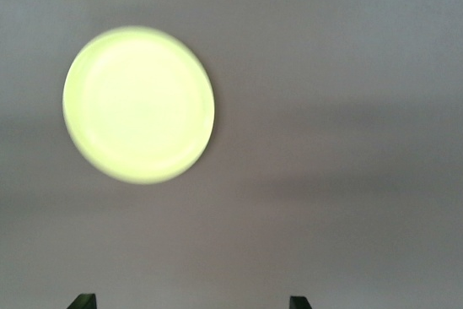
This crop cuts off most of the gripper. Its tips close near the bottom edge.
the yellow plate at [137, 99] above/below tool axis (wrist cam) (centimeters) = 13.9 up
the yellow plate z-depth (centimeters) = 41.0
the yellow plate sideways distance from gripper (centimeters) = 8.8 left
